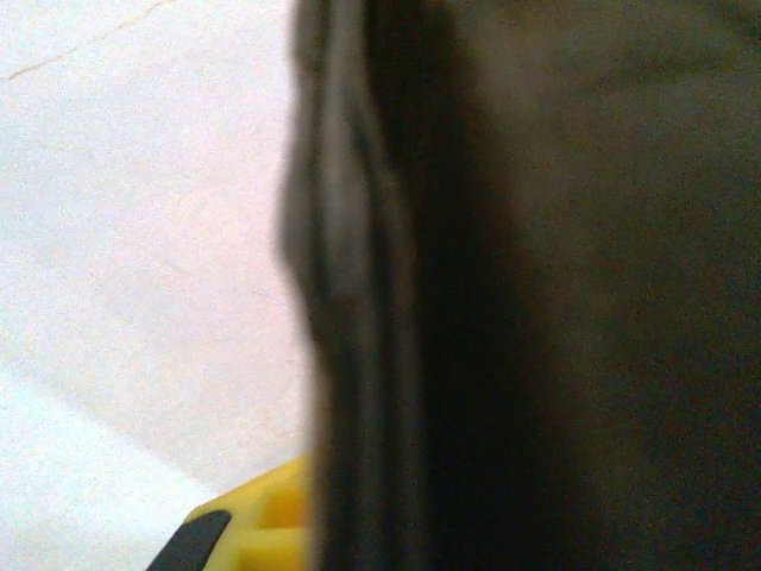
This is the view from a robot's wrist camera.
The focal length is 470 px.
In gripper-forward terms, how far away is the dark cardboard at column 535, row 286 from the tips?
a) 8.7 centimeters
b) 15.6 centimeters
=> a) 8.7 centimeters
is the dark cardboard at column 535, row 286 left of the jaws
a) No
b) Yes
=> a) No
